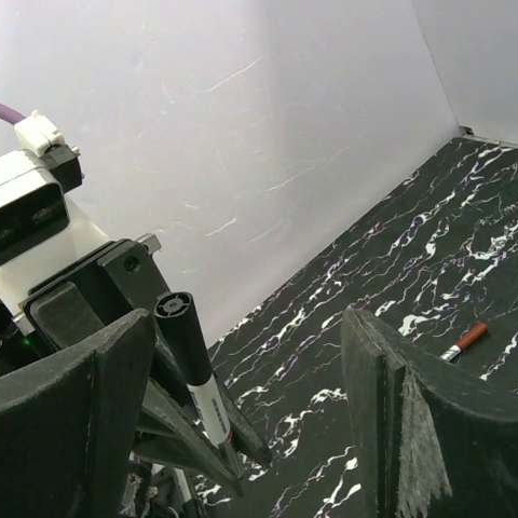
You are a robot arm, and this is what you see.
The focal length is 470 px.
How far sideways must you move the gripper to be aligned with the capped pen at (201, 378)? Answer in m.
0.017 m left, approximately.

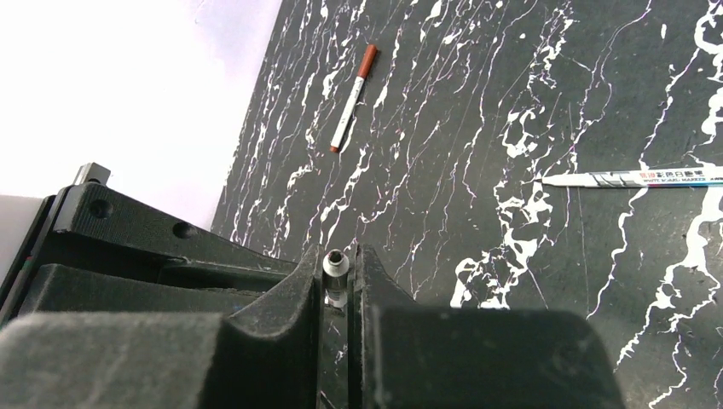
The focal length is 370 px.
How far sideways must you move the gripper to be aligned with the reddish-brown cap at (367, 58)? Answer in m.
0.022 m right, approximately.

